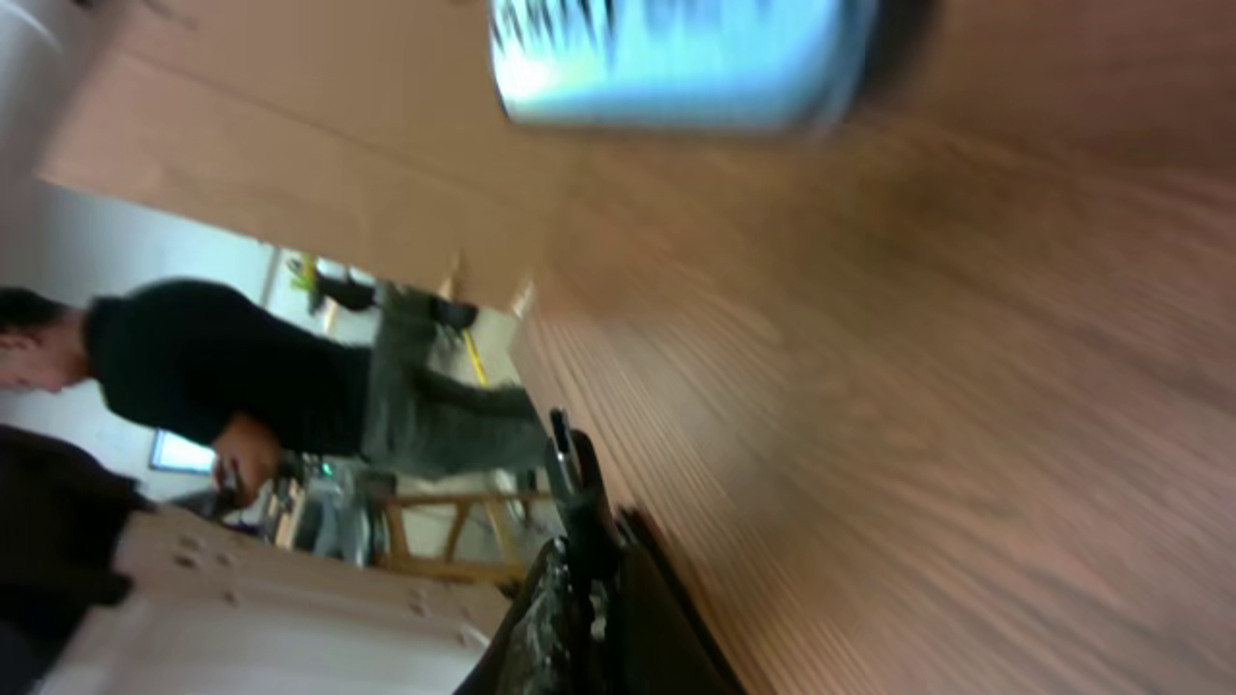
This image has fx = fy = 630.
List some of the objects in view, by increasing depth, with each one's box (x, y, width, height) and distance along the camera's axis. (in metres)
- light blue can: [491, 0, 388, 131], 0.053 m
- cardboard box: [41, 0, 540, 307], 0.695 m

